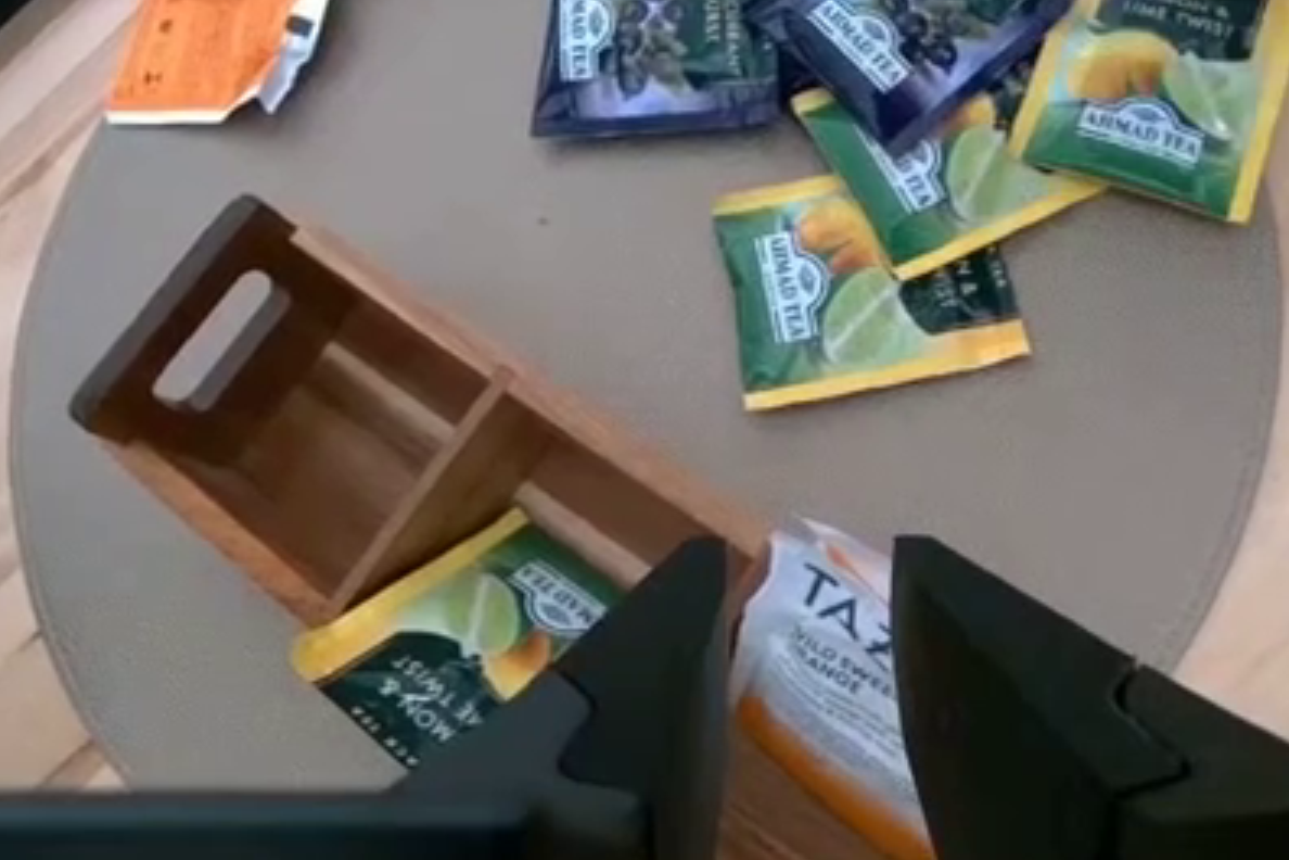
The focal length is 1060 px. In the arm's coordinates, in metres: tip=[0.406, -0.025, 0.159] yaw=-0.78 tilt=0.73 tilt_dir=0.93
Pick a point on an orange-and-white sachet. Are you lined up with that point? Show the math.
Orange-and-white sachet: at (815, 666)
Spot straight below the gripper: (839, 696)
Error right in the image ≈ -0.005 m
Error up in the image ≈ 0.005 m
Image right, in the arm's axes = (cos(yaw), sin(yaw)) = (cos(-0.78), sin(-0.78)) = (0.711, -0.703)
Image up, in the arm's axes = (-sin(yaw), cos(yaw)) = (0.703, 0.711)
Move = error right · image right + error up · image up = -0.005 · (0.711, -0.703) + 0.005 · (0.703, 0.711) = (0.000, 0.007) m
Target = tip + move = (0.406, -0.025) + (0.000, 0.007) = (0.406, -0.018) m
Length of the move = √(0.000² + 0.007²) = 0.007 m
Lined up (within 0.02 m)? 0.007 < 0.02, so yes
